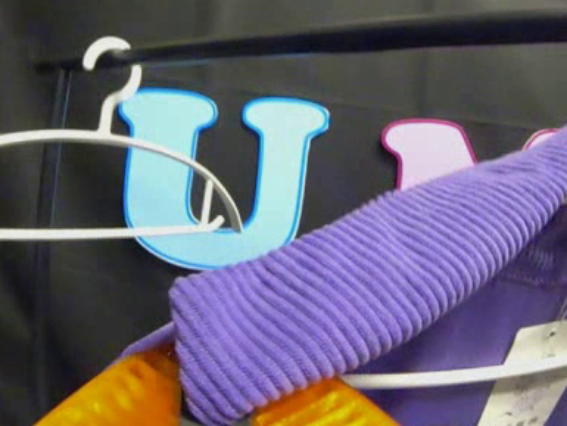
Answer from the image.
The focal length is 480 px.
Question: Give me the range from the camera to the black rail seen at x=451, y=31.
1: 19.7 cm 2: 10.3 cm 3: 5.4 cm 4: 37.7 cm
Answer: 1

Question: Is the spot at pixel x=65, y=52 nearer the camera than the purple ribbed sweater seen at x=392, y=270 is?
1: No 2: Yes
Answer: 1

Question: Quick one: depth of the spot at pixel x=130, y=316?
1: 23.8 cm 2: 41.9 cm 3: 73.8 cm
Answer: 3

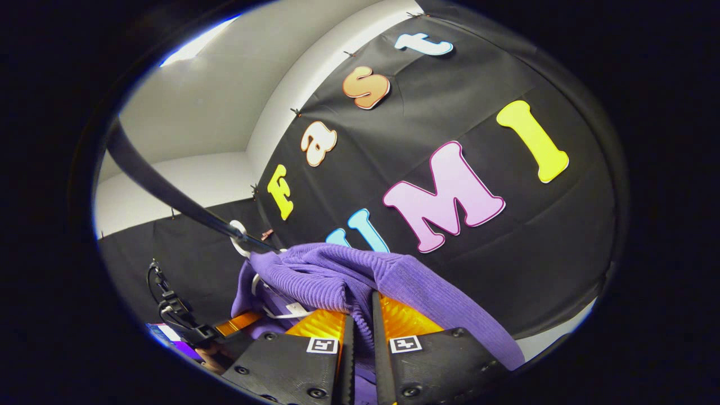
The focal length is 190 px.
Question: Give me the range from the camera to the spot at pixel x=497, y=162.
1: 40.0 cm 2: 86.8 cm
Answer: 1

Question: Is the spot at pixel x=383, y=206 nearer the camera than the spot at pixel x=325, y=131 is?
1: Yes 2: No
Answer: 1

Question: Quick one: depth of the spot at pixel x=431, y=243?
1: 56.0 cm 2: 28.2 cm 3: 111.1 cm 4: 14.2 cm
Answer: 1

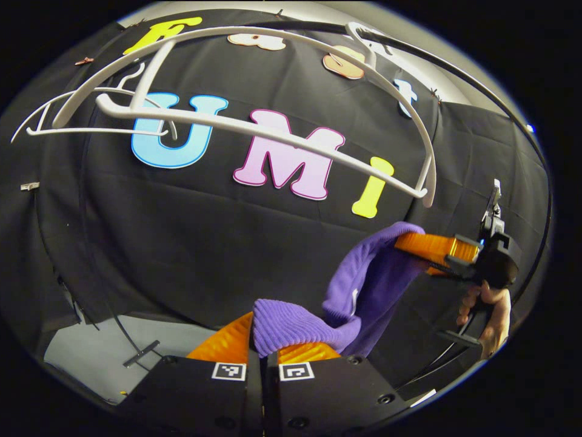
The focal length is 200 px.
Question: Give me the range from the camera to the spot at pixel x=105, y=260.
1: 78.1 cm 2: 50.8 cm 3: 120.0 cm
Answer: 2

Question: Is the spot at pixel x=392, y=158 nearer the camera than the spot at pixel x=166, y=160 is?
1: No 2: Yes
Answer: 1

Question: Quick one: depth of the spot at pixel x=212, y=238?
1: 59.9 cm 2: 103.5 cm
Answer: 1

